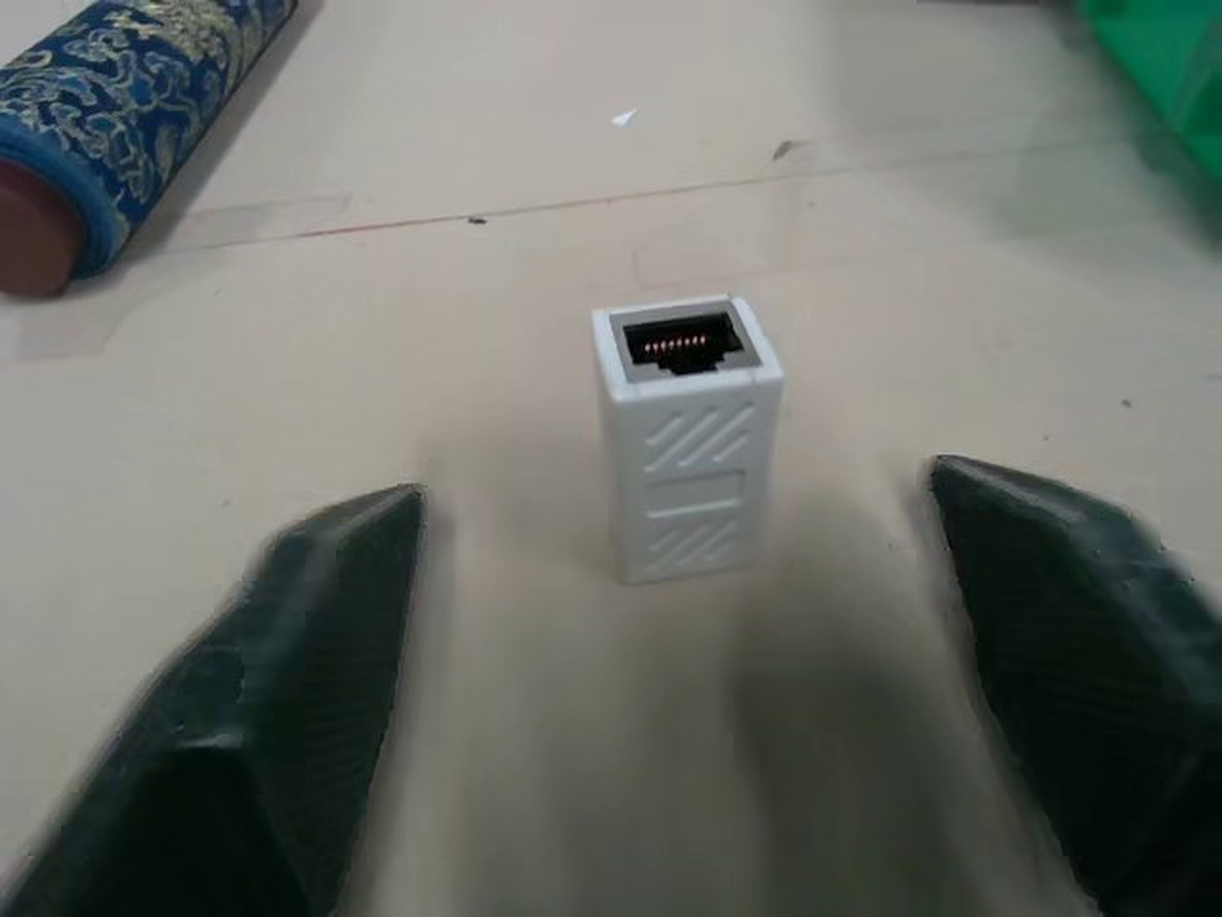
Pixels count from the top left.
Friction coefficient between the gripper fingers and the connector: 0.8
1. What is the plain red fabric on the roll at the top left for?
The fabric on the roll isn't plain red; it's blue with an ornate pale gold pattern.
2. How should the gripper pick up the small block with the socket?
Close the jaws gently on its opposite sides and lift straight up, keeping clear of the metal contacts in the opening.
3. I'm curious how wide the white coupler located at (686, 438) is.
around 2 centimeters
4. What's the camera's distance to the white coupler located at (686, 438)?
around 9 centimeters
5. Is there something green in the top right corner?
Yes, there is.
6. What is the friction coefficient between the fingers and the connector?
The friction coefficient between the fingers and the connector is 0.8.
